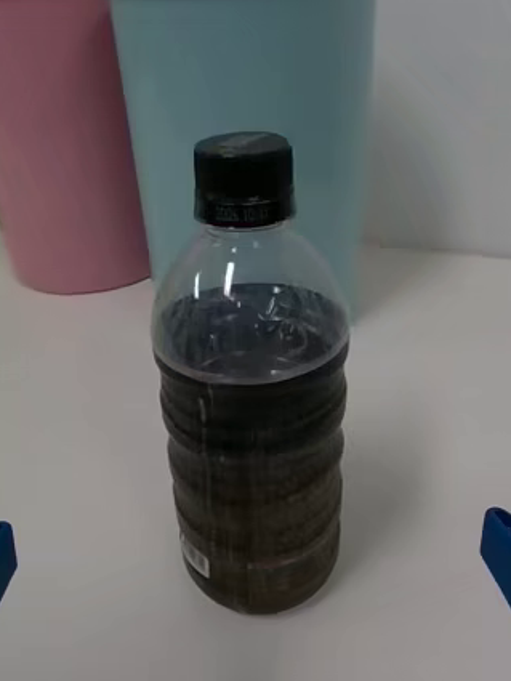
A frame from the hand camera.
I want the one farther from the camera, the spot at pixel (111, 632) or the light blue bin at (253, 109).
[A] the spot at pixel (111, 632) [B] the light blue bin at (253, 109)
[B]

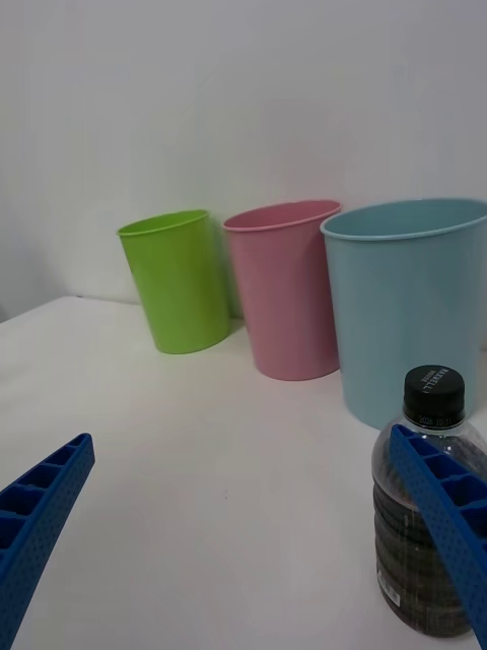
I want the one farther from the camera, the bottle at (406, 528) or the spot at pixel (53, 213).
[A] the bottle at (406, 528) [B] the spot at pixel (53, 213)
[B]

